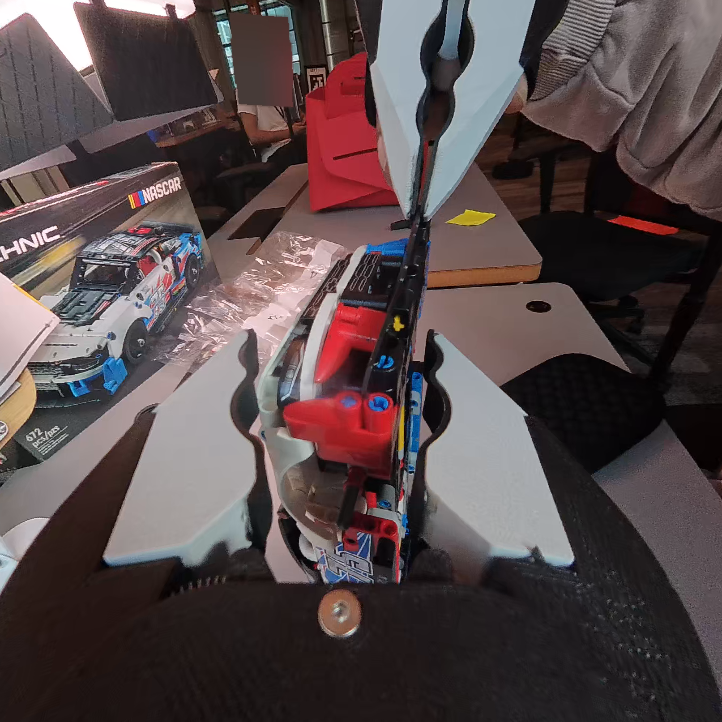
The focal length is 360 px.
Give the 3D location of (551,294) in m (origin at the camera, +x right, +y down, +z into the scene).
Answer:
(0.308, -0.108, 0.609)

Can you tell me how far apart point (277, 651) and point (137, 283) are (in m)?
0.579

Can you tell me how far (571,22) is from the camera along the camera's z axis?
21.4cm

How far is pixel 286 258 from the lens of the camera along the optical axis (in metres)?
0.653

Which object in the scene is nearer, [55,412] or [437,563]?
[437,563]

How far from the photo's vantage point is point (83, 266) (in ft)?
1.439

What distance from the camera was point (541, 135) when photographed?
4318 millimetres

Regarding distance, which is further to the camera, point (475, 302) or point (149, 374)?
point (475, 302)

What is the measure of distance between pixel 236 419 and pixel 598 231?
1522 millimetres

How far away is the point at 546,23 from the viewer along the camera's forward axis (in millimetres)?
145

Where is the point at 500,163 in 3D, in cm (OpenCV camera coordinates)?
(147.0, -211.4, 399.4)

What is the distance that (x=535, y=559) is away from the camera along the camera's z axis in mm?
62

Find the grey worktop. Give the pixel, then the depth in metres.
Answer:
(503, 327), 0.554 metres

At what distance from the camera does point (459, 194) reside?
39.13 inches

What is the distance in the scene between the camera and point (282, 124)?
9.197 feet

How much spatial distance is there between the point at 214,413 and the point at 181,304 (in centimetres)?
56.8

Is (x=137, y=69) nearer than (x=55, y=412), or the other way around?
(x=137, y=69)

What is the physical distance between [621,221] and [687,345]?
57.8 centimetres
